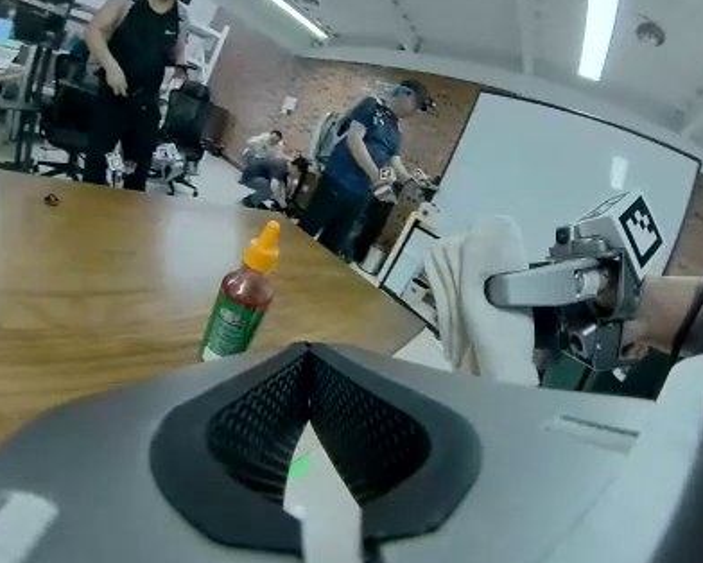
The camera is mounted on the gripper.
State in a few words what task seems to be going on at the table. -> Probably wiping the table or a bottle with a cloth
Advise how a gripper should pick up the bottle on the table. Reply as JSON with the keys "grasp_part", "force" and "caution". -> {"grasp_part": "the middle of the body", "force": "gentle but firm", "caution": "avoid squeezing hard, as the contents could squirt out, and keep it upright"}
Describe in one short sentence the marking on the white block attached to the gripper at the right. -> It has a black-and-white square fiducial marker on it.
Hey, which is nearer the camera, the spot at (117, 137) or the bottle seen at (241, 293)? -> the bottle seen at (241, 293)
